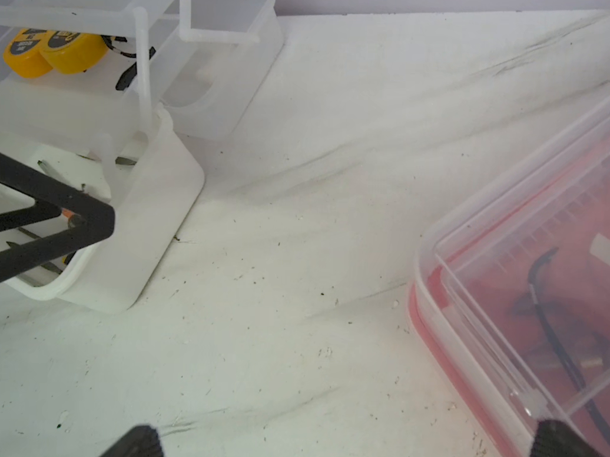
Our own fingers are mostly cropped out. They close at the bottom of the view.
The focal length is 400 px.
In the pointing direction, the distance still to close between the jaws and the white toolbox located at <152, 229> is 22.4 cm.
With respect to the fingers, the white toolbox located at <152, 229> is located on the left.
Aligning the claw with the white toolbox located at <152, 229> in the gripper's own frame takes 16.0 cm to the left and 6.1 cm down.
